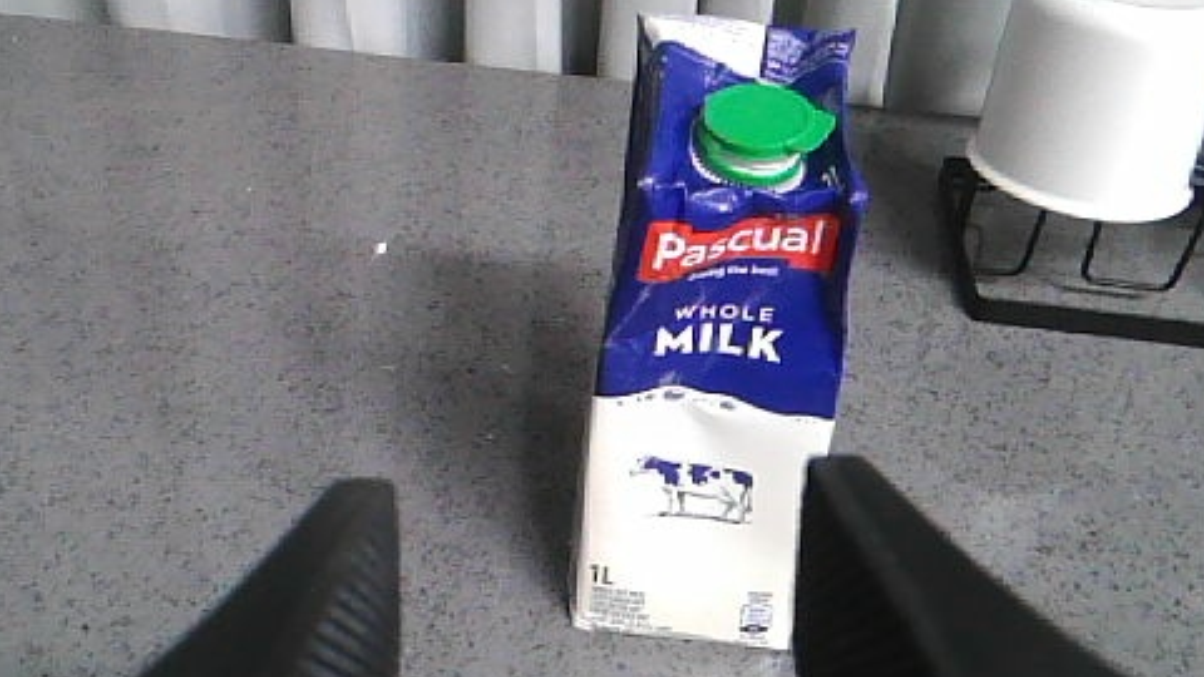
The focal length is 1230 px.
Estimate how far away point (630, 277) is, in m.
0.334
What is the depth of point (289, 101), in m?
0.703
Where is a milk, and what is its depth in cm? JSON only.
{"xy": [713, 369], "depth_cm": 35.8}
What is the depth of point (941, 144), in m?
0.721
